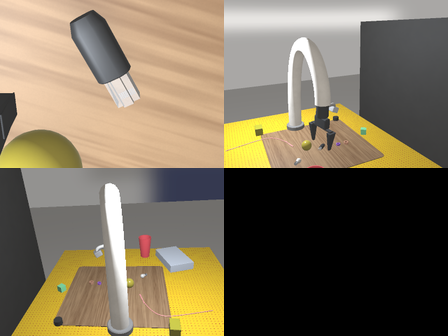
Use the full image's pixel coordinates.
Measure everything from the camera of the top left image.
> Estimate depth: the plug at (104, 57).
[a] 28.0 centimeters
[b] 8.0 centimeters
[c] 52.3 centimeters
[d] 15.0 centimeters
d
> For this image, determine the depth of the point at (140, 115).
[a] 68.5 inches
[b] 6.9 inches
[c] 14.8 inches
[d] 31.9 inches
b
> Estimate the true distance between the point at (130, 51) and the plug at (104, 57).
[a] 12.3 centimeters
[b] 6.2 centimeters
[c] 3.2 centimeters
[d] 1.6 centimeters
d
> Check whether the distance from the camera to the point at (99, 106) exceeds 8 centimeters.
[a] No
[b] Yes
b
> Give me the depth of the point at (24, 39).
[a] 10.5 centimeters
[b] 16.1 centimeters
b
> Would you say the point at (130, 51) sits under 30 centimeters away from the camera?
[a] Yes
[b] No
a
